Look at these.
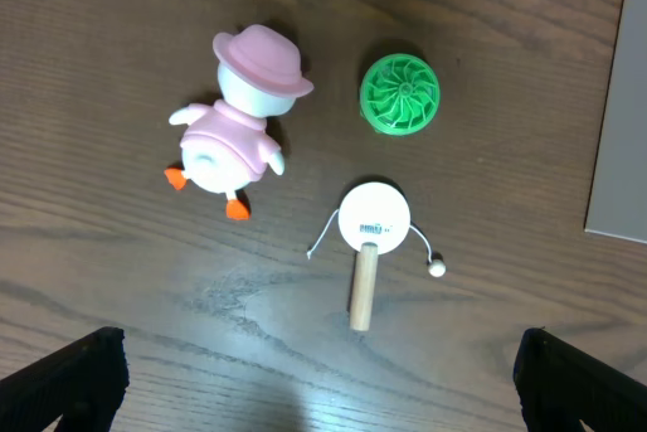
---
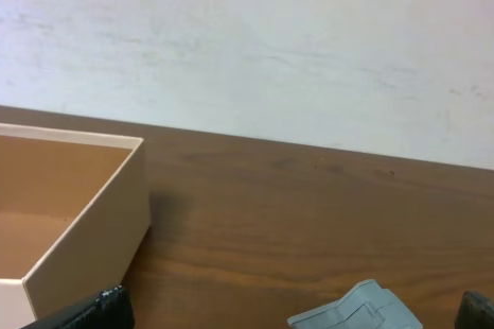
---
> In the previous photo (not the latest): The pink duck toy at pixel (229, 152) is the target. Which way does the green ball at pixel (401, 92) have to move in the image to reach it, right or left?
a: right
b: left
b
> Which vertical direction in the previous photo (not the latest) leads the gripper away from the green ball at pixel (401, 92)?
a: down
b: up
a
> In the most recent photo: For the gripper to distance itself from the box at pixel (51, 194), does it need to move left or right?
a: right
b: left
a
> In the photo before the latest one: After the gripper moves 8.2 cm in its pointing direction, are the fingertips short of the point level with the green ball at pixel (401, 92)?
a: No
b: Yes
b
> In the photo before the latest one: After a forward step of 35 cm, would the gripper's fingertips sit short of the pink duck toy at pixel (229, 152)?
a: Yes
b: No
b
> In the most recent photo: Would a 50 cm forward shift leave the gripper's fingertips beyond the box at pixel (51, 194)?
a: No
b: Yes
b
